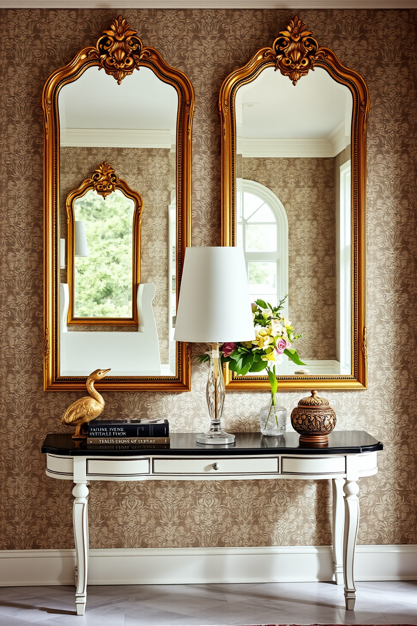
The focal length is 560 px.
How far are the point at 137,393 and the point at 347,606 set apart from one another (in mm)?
1401

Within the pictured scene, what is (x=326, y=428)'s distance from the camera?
257 cm

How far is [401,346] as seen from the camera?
2.93 m

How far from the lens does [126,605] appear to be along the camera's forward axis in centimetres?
262

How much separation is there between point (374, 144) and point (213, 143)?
2.75 feet

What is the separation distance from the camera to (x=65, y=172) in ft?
9.28

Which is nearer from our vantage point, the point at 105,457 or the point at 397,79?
the point at 105,457

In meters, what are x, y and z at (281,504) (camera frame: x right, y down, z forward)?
(0.38, 0.99, 2.91)

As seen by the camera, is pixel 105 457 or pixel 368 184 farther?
pixel 368 184

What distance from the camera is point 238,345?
2.75m

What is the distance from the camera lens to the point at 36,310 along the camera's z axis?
2858 mm

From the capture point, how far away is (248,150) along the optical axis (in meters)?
2.86

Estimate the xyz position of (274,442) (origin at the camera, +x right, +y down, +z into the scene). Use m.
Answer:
(0.31, 0.60, 2.62)

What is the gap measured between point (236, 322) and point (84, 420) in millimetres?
836

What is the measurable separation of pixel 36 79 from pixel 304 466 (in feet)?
7.54

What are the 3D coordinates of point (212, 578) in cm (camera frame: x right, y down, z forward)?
(2, 135, 286)

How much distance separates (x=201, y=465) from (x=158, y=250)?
108 centimetres

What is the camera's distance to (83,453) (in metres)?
2.46

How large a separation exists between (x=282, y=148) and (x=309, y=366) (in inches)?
44.2

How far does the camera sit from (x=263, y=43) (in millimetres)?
2868
